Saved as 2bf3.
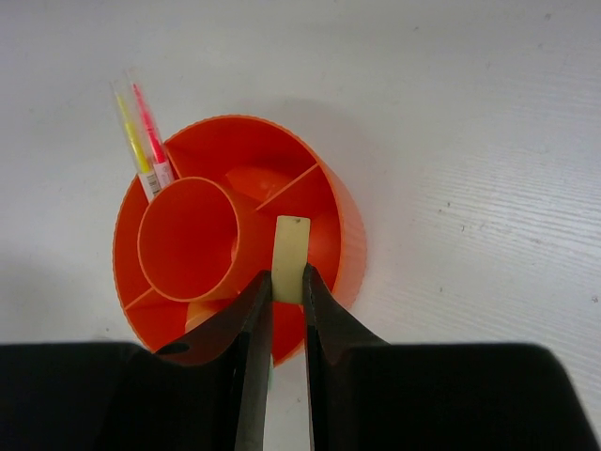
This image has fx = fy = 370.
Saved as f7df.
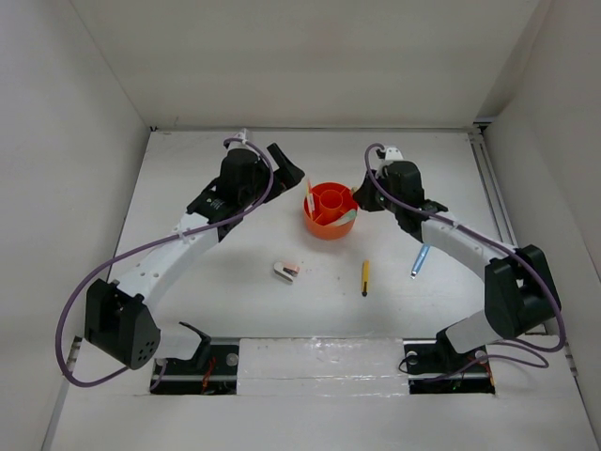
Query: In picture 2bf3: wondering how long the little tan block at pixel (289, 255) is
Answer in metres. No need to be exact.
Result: 0.03
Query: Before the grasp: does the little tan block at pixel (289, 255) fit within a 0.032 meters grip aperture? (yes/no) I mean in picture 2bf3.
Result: yes
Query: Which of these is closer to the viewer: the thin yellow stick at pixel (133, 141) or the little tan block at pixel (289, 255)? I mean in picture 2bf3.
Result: little tan block
